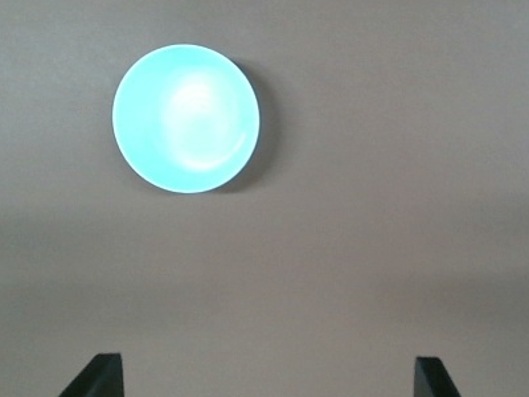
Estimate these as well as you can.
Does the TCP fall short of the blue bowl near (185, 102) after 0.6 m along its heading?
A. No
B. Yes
A
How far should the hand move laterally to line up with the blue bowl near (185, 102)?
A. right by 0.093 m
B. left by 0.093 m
B
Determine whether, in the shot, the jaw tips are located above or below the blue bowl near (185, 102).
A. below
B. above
A
